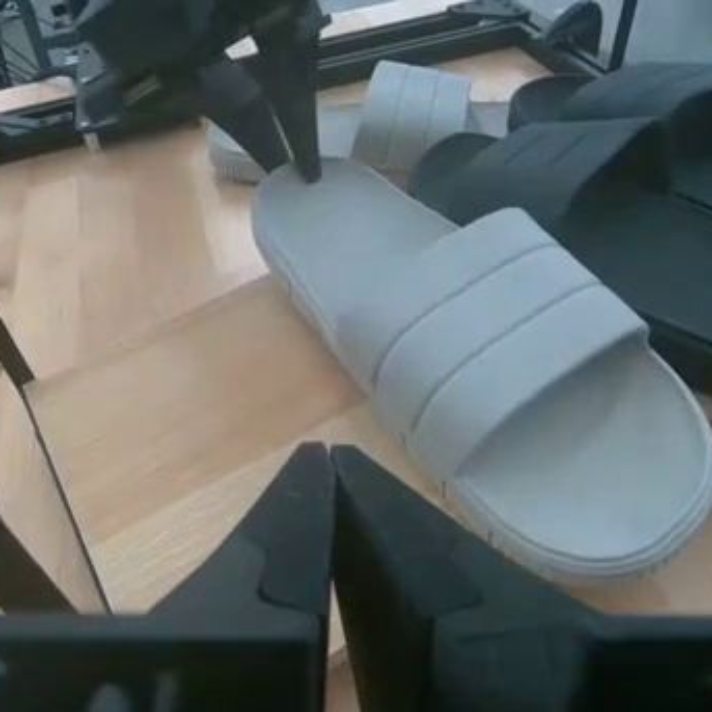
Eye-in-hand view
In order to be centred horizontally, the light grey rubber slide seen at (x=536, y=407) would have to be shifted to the left.
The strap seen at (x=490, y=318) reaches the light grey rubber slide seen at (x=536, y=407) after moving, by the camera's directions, 12 mm right, 31 mm down and 10 mm back.
